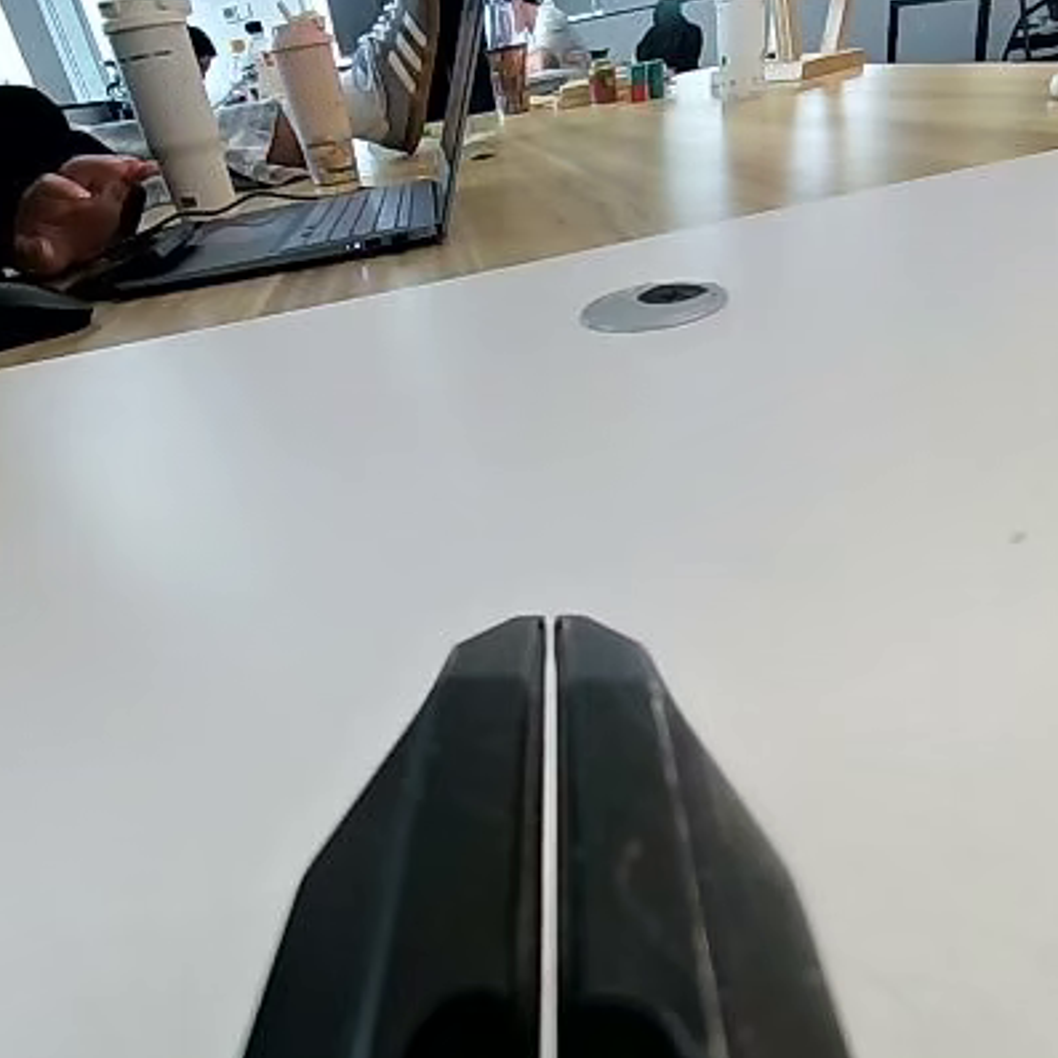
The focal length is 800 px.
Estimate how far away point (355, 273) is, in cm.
51.8
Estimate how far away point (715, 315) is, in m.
0.301
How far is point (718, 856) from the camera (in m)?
0.061
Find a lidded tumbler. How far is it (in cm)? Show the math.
Position in the image: (166, 91)
Edges: (135, 108), (205, 90)
Apparent span = sqrt((205 - 135)^2 + (108 - 90)^2) = 72 px
True span ≈ 7.1 cm
Distance from the camera = focal length * true span / apparent span = 800 * 7.1 / 72 = 78.9 cm
